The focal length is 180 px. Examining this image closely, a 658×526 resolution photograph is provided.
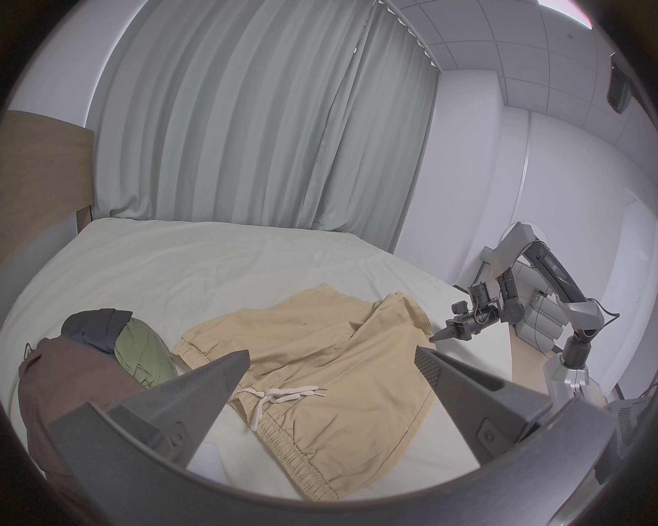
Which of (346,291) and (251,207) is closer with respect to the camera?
(346,291)

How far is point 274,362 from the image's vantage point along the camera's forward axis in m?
0.239

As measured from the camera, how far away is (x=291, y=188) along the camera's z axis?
121.7 cm

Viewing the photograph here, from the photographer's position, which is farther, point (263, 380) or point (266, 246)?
point (266, 246)

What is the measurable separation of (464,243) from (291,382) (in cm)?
242.4

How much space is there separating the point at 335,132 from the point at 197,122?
2.953ft

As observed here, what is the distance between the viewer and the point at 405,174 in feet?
5.847

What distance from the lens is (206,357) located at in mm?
204

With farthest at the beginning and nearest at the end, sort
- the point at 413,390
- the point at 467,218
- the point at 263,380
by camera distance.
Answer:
the point at 467,218, the point at 413,390, the point at 263,380

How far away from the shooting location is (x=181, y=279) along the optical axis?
385mm

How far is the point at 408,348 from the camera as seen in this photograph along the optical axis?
390 mm

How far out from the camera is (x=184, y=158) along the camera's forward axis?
71.0 cm

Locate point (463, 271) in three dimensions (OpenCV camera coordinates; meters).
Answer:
(1.738, 0.105, 1.958)

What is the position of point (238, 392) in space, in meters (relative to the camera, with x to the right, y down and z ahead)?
(-0.118, 0.168, 0.183)

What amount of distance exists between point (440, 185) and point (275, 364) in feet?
7.829

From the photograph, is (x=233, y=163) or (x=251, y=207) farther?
(x=251, y=207)

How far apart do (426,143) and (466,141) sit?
1.747 feet

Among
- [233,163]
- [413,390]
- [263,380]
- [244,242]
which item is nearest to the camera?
[263,380]

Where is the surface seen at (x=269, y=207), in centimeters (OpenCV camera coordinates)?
(-42.0, -39.6, 118.0)

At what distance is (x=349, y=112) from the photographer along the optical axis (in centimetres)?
110.0

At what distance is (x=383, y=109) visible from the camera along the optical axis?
123.8 cm

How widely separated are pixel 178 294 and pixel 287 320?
272 millimetres

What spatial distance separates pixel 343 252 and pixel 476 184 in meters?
1.972
